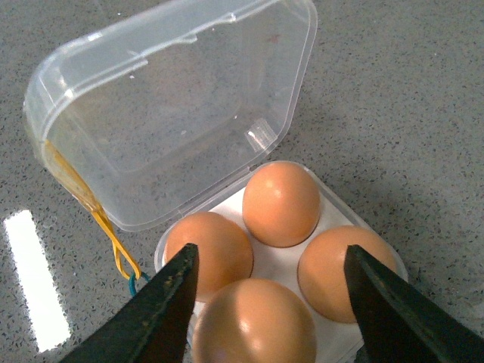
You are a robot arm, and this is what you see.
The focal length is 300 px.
Q1. Is the arm lined up on the rounded hinged lid, give or take 3 centimeters?
[A] Yes [B] No
A1. B

Q2. how far forward must the claw go to be level with the rounded hinged lid
[A] 16 centimeters [B] 30 centimeters
A2. A

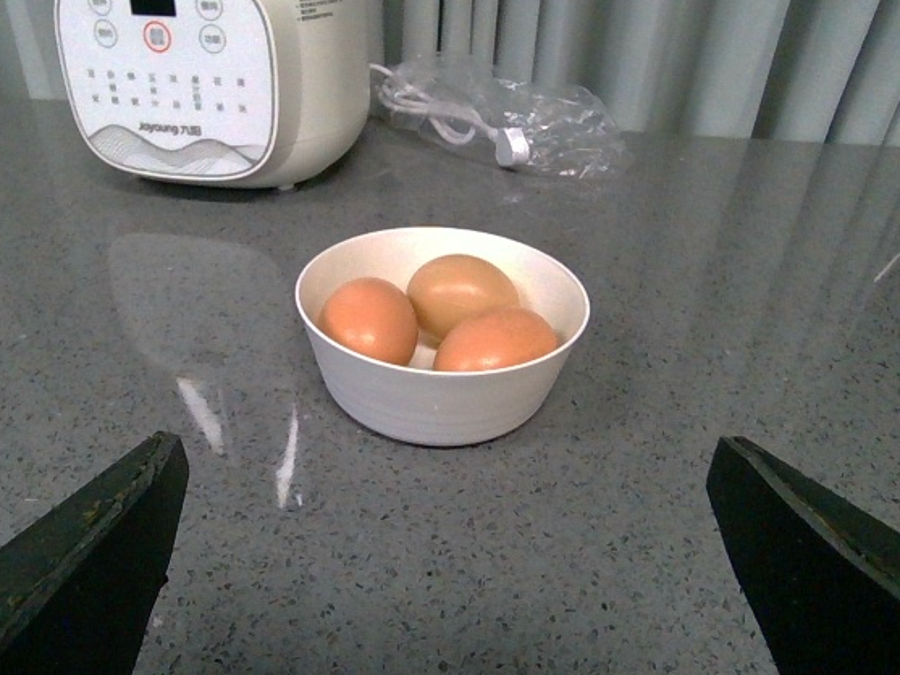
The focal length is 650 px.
Q3. Is the arm lined up on the white bowl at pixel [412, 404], give or take 3 centimeters?
[A] No [B] Yes
A3. A

Q4. how far forward must the claw go to be level with the white bowl
[A] 19 centimeters [B] 6 centimeters [C] 10 centimeters
A4. C

